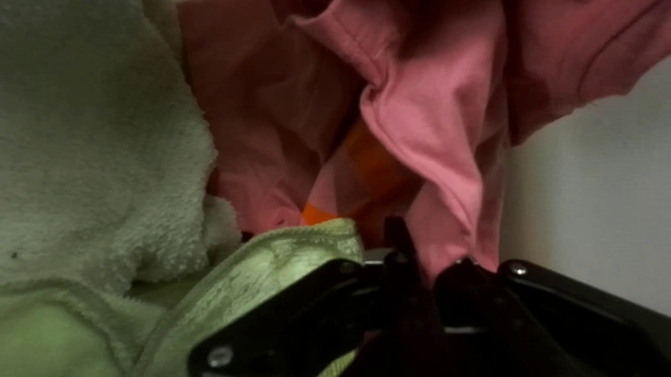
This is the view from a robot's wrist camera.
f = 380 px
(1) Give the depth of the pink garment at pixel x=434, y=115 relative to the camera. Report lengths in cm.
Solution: 12.1 centimetres.
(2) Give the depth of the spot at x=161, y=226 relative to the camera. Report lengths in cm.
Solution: 14.9 centimetres.
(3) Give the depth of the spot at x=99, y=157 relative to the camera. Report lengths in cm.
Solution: 15.1 centimetres.
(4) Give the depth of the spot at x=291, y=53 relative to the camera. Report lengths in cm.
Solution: 16.2 centimetres.
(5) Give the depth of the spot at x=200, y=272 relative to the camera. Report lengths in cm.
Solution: 16.9 centimetres.
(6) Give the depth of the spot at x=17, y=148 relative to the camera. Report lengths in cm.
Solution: 13.4 centimetres.
